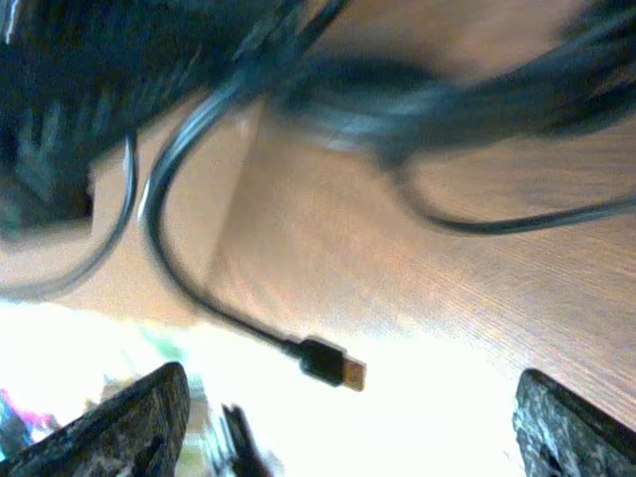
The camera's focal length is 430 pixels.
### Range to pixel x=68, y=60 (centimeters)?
10.5 cm, roughly.

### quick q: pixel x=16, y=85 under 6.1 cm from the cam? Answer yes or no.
No.

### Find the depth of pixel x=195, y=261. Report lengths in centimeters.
It's 83.0 cm away.

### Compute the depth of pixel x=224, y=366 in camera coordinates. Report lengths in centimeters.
Roughly 61.3 cm.

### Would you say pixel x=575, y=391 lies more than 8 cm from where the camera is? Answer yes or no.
Yes.

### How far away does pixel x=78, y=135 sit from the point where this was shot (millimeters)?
It's 120 mm away.

